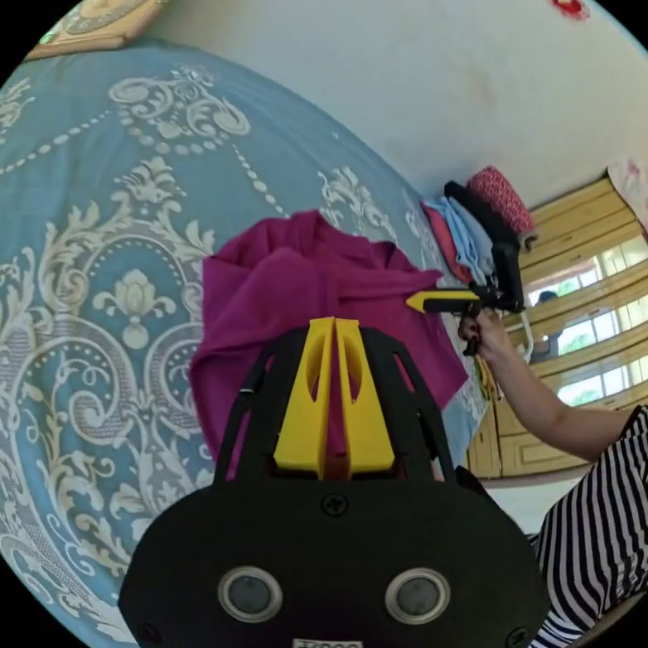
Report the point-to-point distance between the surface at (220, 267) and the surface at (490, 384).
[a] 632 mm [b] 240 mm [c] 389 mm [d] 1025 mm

d

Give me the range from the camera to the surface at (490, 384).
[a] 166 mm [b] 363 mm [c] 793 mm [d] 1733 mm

c

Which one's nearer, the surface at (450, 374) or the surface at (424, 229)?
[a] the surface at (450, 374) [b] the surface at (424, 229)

a

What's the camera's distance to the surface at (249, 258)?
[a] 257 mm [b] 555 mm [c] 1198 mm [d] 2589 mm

a

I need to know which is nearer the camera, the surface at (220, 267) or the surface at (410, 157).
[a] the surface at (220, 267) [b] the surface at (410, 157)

a

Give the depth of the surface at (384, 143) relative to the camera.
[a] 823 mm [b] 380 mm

a

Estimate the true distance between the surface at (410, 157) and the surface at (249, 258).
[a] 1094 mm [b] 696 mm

a

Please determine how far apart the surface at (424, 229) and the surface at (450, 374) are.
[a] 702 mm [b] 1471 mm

a

